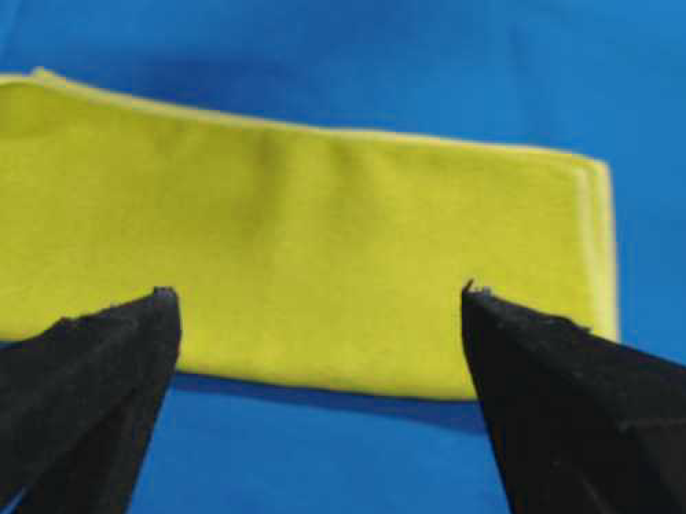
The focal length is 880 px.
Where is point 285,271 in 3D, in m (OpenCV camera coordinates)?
(-0.024, 0.006, 0.364)

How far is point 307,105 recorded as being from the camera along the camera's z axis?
0.430 meters

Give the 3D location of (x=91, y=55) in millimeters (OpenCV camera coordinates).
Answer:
(-128, -102, 442)

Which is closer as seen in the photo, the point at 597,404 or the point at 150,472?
the point at 597,404

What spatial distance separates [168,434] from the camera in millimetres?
324

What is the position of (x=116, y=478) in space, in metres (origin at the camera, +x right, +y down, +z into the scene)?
(-0.035, 0.034, 0.132)

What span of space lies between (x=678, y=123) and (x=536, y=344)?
1.131 feet

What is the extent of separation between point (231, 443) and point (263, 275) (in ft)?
0.243

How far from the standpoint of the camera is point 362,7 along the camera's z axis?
0.476 meters

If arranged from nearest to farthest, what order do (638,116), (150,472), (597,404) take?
(597,404), (150,472), (638,116)

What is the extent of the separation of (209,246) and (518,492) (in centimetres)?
25.8

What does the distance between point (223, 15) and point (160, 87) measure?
2.42 inches

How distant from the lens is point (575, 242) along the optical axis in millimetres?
378

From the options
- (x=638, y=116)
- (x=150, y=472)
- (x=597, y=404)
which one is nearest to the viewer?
(x=597, y=404)

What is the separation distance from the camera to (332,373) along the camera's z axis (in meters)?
0.340

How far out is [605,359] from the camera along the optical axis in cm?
11.8

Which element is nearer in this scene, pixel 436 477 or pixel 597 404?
pixel 597 404

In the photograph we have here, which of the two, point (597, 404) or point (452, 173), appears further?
point (452, 173)

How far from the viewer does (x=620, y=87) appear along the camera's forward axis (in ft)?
1.469

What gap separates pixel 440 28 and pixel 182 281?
206mm

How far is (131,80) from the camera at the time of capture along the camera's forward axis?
43.4 cm

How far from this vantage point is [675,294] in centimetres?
37.2

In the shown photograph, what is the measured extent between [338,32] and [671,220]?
193 mm
